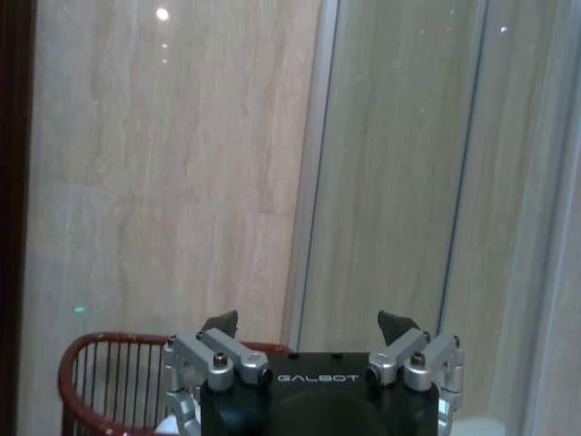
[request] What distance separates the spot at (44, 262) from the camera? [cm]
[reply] The camera is 53.3 centimetres from the spot at (44, 262).
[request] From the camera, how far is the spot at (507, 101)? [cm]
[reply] 34.1 centimetres.
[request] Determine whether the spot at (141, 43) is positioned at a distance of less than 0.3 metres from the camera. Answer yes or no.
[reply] no
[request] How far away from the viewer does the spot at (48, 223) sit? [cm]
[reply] The spot at (48, 223) sits about 52.9 centimetres away.
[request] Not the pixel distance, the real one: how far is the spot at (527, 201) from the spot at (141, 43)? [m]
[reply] Just about 0.639 metres.
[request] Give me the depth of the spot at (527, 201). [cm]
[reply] The depth is 32.5 centimetres.
